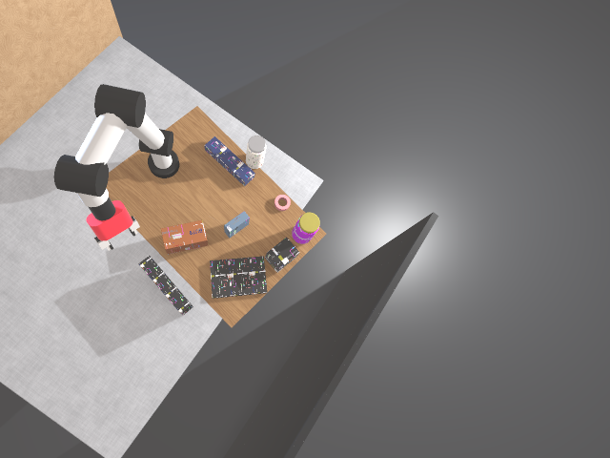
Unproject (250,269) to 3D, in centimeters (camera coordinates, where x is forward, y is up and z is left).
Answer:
(138.7, -13.0, 17.6)

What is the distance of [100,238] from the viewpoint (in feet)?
3.395

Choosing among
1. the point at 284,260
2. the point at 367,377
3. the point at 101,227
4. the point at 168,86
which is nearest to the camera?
the point at 101,227

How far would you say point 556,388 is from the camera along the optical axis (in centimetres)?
229.6

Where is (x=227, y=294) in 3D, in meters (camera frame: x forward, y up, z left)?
(1.354, -0.204, 0.243)

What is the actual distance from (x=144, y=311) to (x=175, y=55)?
167.0 centimetres

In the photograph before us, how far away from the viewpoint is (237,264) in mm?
1384

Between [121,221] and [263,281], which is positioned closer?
[121,221]

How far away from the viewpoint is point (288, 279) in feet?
7.226

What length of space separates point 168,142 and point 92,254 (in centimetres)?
42.4

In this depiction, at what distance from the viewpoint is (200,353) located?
80.15 inches

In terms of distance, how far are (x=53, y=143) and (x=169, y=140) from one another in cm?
44.2

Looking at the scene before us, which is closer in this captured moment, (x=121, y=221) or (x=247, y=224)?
(x=121, y=221)

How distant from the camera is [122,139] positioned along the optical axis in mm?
1447

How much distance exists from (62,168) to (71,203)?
54.5 cm

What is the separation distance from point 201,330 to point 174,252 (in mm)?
259

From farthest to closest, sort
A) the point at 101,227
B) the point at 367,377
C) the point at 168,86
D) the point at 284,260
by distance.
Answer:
the point at 367,377 > the point at 168,86 > the point at 284,260 > the point at 101,227

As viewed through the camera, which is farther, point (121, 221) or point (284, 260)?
point (284, 260)

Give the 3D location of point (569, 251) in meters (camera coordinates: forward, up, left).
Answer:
(2.536, -0.131, -1.551)

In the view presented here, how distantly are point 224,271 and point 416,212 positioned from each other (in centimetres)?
139.5

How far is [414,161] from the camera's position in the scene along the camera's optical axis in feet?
8.250

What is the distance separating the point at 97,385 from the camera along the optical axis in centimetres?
124.1

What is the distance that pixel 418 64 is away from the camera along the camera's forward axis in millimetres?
2708
